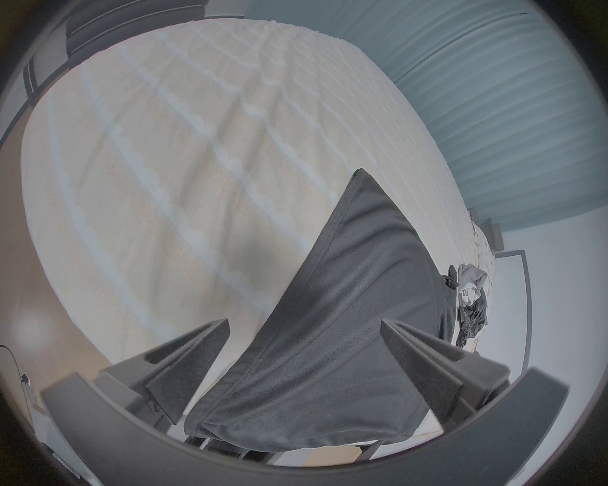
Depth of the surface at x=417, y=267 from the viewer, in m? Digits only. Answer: 0.288
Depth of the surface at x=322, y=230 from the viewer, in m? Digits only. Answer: 0.192
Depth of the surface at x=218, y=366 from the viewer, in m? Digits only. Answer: 0.114
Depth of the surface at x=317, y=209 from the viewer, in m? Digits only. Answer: 0.193
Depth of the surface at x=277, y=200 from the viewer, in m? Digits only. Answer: 0.169
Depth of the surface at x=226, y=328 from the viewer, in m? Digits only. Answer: 0.089
